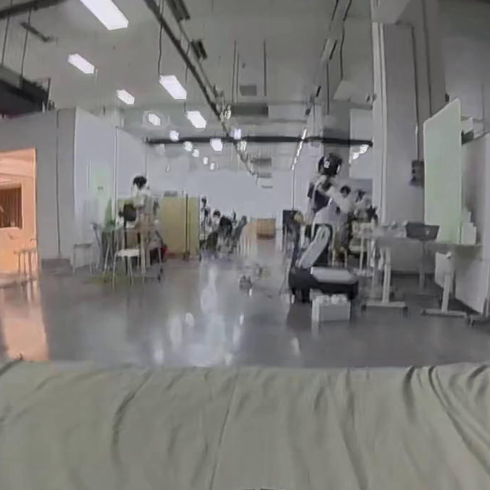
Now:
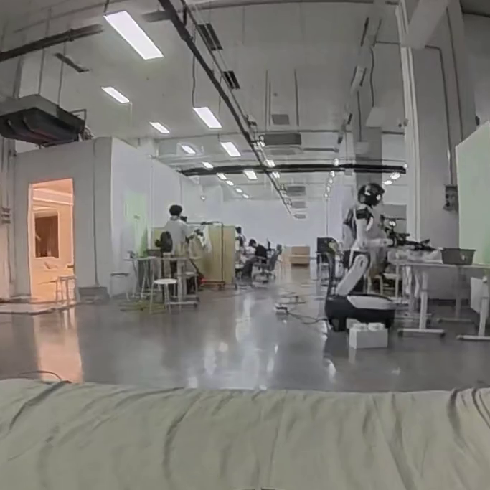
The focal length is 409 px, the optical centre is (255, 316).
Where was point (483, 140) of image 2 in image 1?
[452, 117]
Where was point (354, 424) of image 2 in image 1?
[306, 402]
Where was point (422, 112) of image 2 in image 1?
[391, 87]
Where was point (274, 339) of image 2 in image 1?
[239, 311]
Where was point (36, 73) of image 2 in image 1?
[0, 43]
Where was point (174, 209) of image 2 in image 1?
[138, 180]
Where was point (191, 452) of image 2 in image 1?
[141, 432]
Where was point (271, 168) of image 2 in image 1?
[238, 139]
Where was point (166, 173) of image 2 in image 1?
[131, 143]
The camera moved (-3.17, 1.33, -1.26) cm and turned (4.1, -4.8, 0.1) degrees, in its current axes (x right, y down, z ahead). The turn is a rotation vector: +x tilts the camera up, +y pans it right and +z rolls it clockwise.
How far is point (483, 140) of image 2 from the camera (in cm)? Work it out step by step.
In image 1: (452, 117)
Lens distortion: too large to triangulate
Estimated depth ~ 340.1 cm
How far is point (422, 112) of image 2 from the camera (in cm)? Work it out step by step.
In image 1: (391, 87)
Lens distortion: too large to triangulate
Estimated depth ~ 524.9 cm
